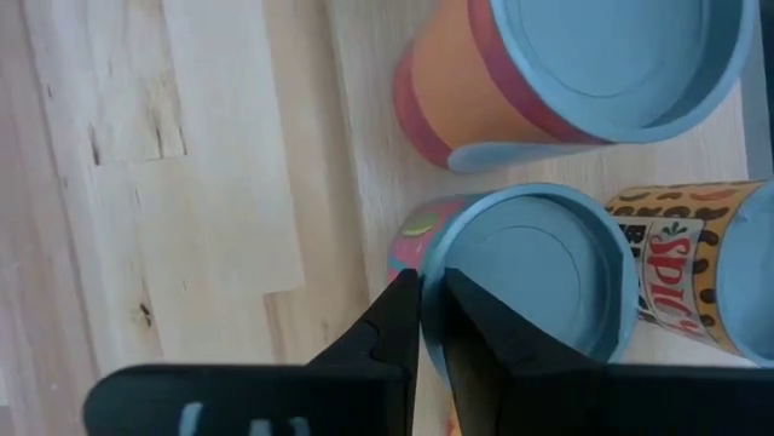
Relative to the hand, does the blue lid located at <630, 64> fall on the left or right?
Right.

From the wrist camera, does the can located at <697, 228> show up left or right of the gripper?
Right.

I'd like to know the vertical offset, gripper frame, from my fingers' line to the can located at <697, 228>. I need it in inches.
Up 0.3 inches.

How much further along its pointing direction must the tool tip go to reach the level of the can located at <697, 228>? I need it in inches.
1.1 inches.

